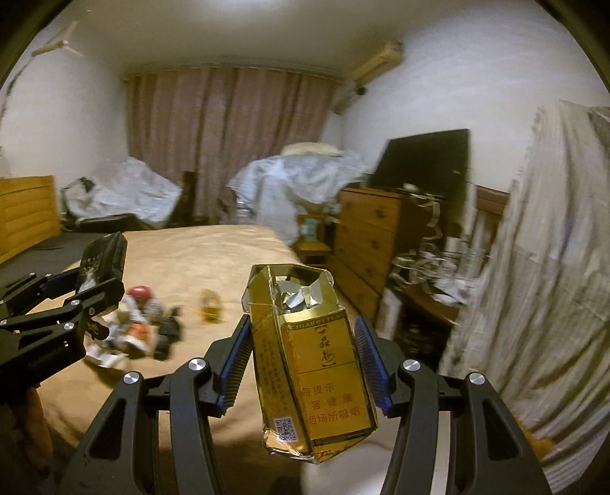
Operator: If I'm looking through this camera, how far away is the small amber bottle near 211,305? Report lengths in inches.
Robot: Maybe 20 in.
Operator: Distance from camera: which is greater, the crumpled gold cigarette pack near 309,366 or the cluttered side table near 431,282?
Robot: It's the cluttered side table.
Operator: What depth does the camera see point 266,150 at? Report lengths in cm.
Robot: Somewhere near 259 cm.
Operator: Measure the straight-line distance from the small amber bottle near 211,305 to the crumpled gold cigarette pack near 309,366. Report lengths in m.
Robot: I'd say 0.47 m.
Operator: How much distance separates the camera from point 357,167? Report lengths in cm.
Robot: Estimated at 216 cm.
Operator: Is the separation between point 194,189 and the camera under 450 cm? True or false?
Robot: True.
